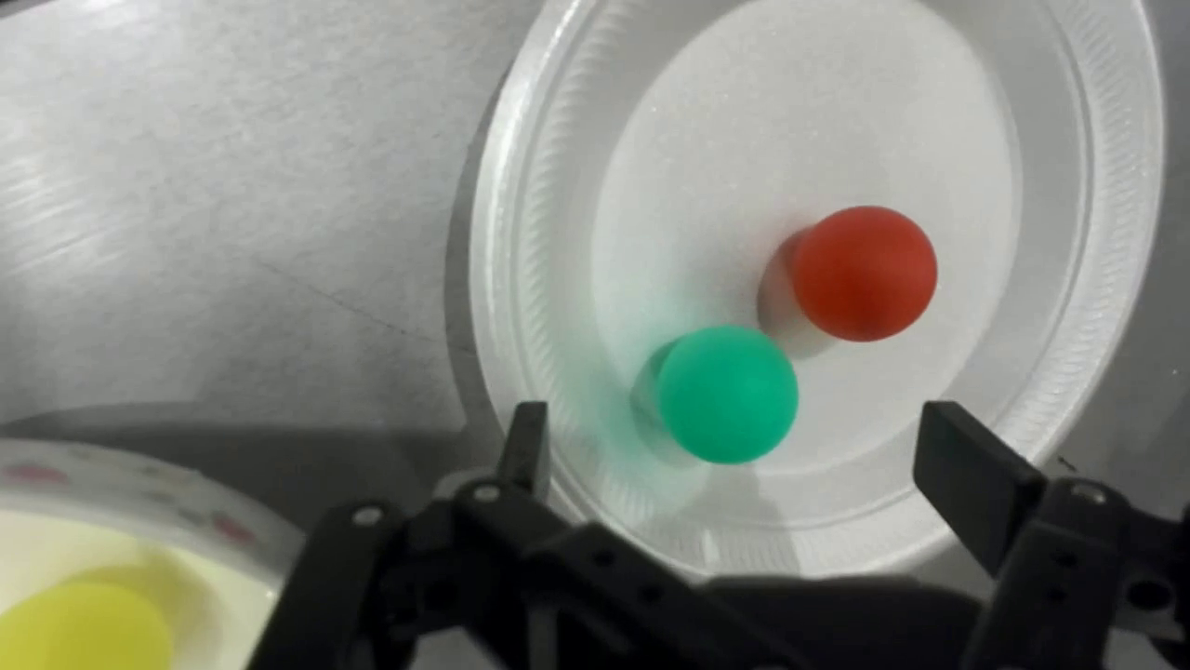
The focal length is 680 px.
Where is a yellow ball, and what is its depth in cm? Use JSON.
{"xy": [88, 626], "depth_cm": 14.3}
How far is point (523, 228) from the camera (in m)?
0.17
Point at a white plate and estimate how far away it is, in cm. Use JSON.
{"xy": [708, 119], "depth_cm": 19.7}
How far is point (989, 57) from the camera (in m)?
0.21
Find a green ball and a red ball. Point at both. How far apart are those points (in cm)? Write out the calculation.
Green ball: at (725, 378), depth ≈ 18.5 cm
Red ball: at (861, 261), depth ≈ 18.4 cm
Gap across the image ≈ 4.8 cm
Depth gap = 18.5 − 18.4 = 0.1 cm
Total distance = √(gap across the image² + depth gap²) = √(4.8² + 0.1²) = 4.8 cm
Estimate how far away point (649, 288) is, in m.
0.20
